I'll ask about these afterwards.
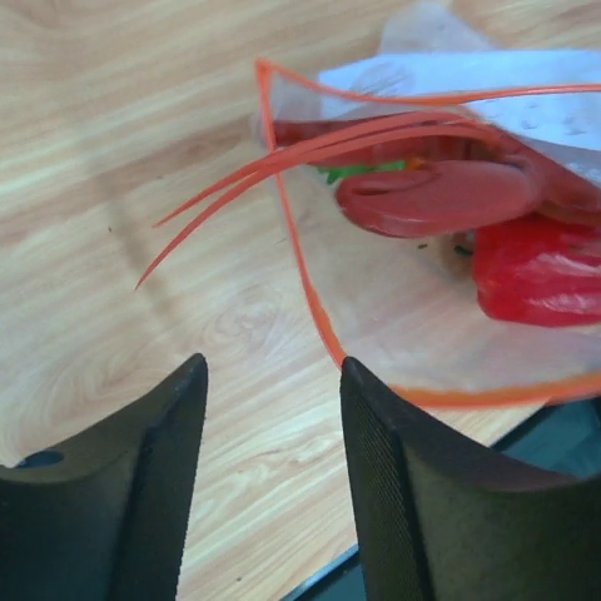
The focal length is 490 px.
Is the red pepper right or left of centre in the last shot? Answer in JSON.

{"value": "right"}

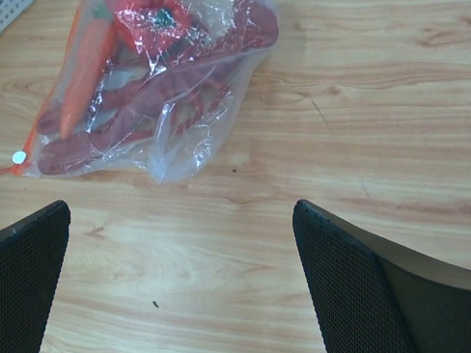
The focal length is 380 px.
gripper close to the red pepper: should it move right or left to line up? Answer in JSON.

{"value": "left"}

